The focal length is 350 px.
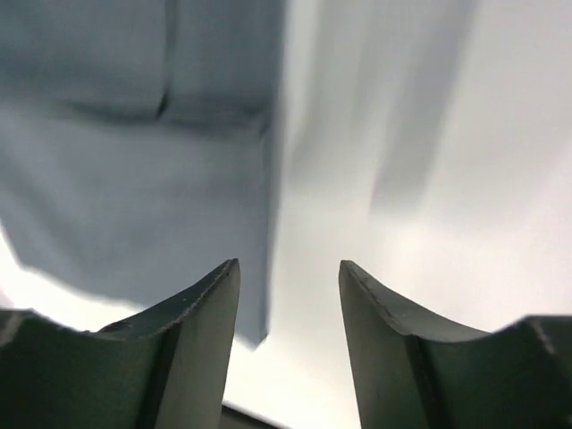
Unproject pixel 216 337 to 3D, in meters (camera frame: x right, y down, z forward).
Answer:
(-0.021, 0.043, 0.108)

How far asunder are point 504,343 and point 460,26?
13.2 cm

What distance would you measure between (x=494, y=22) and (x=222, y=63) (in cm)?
11.2

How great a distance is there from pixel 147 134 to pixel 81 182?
0.267 ft

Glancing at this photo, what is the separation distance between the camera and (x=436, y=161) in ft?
0.546

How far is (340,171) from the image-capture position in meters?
0.188

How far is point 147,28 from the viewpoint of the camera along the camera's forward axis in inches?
6.26

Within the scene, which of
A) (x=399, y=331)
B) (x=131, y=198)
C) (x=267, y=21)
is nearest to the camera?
(x=399, y=331)

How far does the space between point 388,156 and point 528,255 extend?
0.097m

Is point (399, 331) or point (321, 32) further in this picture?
point (321, 32)

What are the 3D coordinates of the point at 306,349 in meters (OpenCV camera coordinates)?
(0.022, 0.139, 0.321)

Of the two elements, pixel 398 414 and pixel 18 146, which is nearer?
pixel 398 414

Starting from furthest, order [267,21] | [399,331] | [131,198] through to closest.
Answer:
[131,198] > [267,21] > [399,331]

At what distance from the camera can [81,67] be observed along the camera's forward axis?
7.12 inches

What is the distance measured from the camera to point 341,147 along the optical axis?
17.8cm

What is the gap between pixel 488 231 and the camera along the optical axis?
0.182 metres

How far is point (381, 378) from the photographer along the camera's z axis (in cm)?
8.4

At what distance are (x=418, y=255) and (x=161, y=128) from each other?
0.166 metres

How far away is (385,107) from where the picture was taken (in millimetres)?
159

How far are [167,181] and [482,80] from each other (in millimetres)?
170

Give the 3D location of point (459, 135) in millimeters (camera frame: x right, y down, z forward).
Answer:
(81, -30, 156)

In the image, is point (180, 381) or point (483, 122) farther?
point (483, 122)

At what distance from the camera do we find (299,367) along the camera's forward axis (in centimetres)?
34.7
